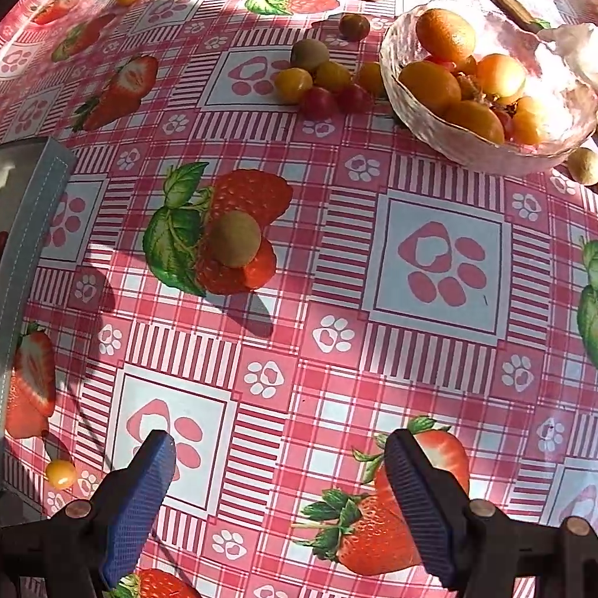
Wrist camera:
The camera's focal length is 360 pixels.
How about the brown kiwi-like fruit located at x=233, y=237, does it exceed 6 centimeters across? No.
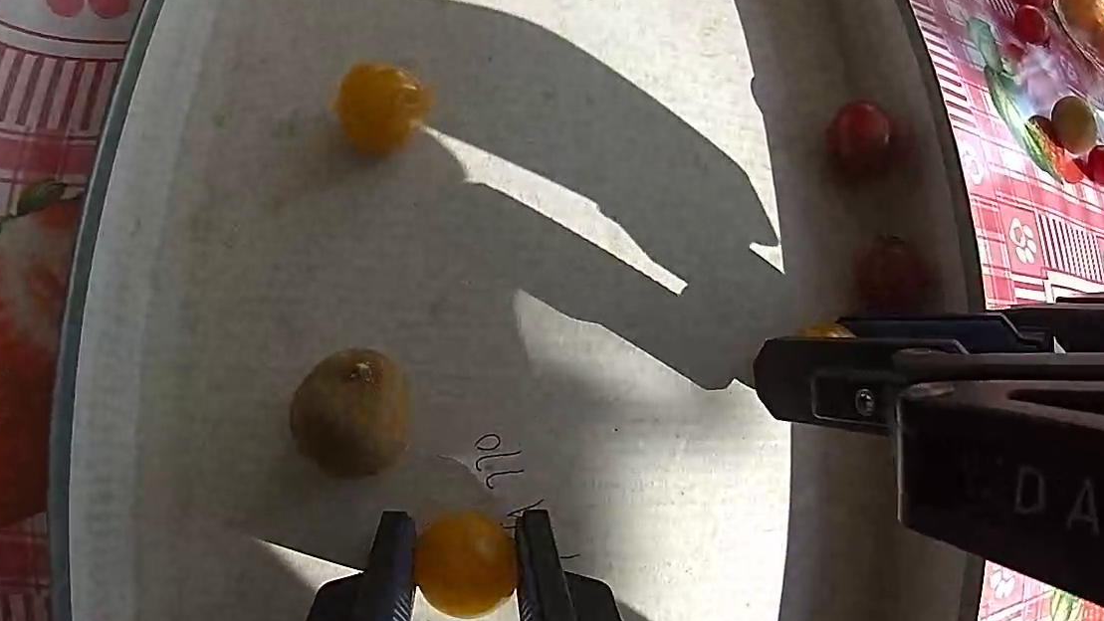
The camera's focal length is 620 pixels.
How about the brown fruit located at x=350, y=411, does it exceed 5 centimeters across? No.
